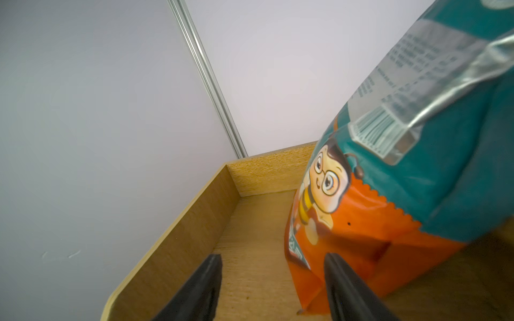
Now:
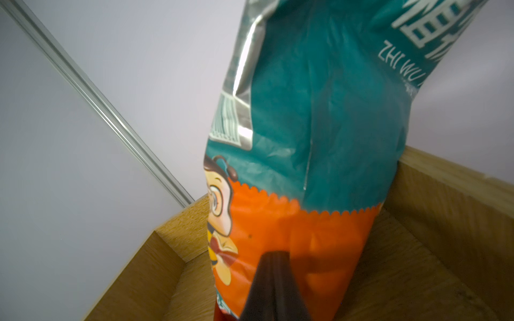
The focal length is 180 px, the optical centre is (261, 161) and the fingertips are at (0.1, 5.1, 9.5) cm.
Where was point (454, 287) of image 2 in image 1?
[483, 298]
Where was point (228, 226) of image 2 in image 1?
[334, 207]
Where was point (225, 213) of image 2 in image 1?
[337, 197]
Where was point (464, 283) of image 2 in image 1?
[494, 298]
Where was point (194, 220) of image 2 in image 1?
[258, 168]
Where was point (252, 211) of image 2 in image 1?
[363, 207]
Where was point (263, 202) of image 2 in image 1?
[377, 204]
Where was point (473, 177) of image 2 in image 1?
out of view
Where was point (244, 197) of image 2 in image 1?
[359, 193]
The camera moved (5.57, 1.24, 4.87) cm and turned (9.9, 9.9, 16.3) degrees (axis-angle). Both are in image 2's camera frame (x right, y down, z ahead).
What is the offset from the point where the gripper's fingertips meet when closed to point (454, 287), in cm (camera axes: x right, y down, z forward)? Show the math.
Match in image 1: (483, 298)
Lens distortion: small, but non-square pixels can throw off triangulation
Estimated depth: about 10.2 cm
Right of the camera: about 10.9 cm
Down from the camera: about 6.7 cm
Offset = (right, down, depth) - fingertips = (10.9, 6.7, 10.2) - (0.1, 5.1, 9.5) = (10.8, 1.6, 0.7) cm
Between the fingers? no
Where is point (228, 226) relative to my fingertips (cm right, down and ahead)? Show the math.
Match in image 1: (334, 207)
Lens distortion: small
Corrected for the turn = (334, 207) rotated by (-9.9, -9.9, -16.3) degrees = (317, 219)
Parallax in x = 317 - 228 = 89 px
Pixels from centre = 317 - 261 = 56 px
Depth = (focal length * move right - pixels from centre * move ahead) / parallax = (180 * 5.57 - 56 * 4.87) / 89 = (1002.6 - 272.72) / 89 = 729.88 / 89 = 8.2 cm
Right of the camera: about -1.5 cm
Down from the camera: about 2.8 cm
Offset = (right, down, depth) - fingertips = (-1.5, 2.8, 8.2) - (0.1, 5.1, 9.5) = (-1.6, -2.3, -1.3) cm
Between the fingers? no
